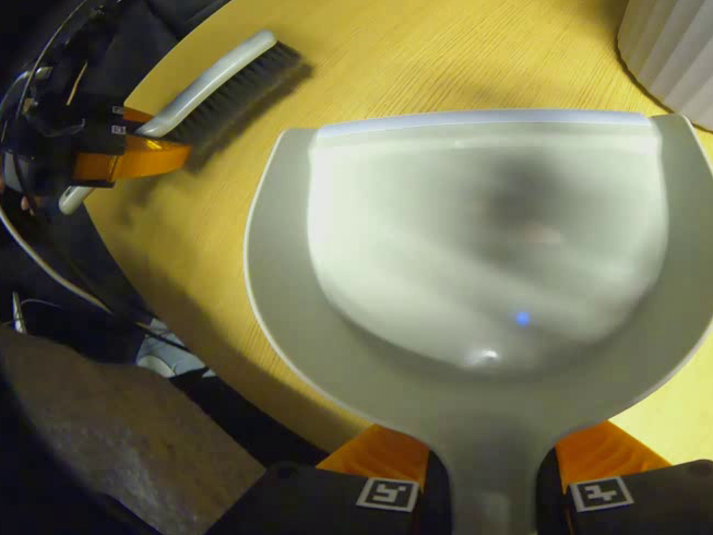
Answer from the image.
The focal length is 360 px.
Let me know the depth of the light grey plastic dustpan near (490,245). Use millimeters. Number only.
150
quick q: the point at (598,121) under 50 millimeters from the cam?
no
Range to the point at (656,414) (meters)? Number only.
0.157
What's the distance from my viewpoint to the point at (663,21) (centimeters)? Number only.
10.9
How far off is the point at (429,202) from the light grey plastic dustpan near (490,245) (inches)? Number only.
1.5
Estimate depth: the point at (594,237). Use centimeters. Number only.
12.9
